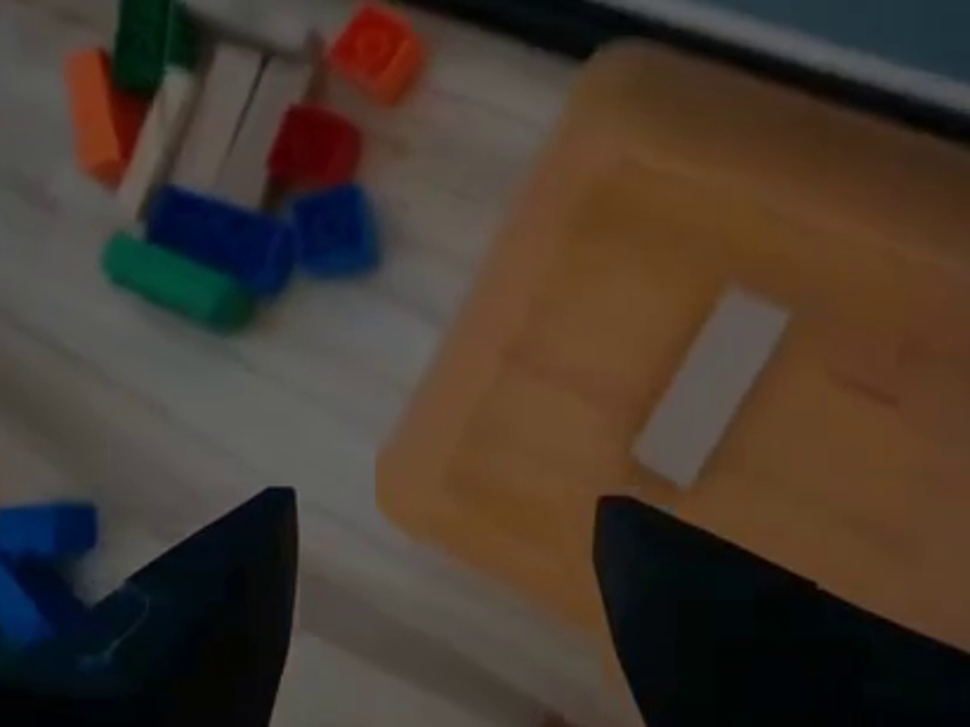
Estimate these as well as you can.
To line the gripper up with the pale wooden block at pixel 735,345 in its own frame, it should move 12 cm right and 3 cm down.
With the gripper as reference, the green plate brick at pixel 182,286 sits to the left.
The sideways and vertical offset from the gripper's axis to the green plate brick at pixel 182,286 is 10 cm left and 2 cm down.
